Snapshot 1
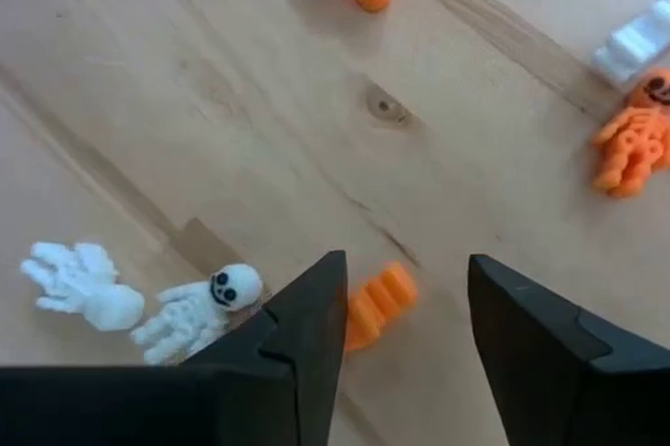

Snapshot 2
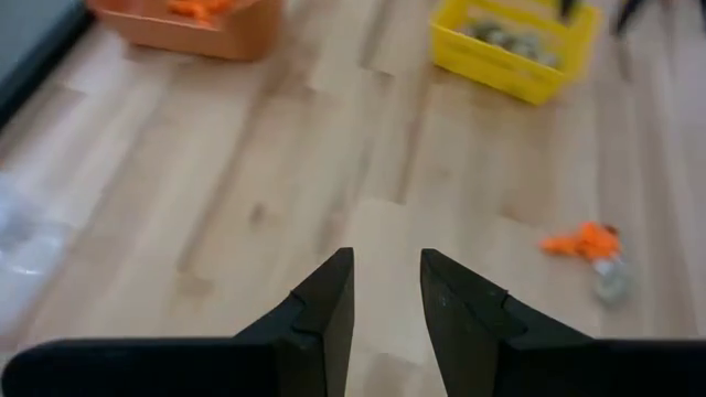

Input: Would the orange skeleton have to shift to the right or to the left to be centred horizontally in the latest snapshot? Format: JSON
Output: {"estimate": "left"}
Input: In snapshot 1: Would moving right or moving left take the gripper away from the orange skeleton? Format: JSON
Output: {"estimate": "left"}
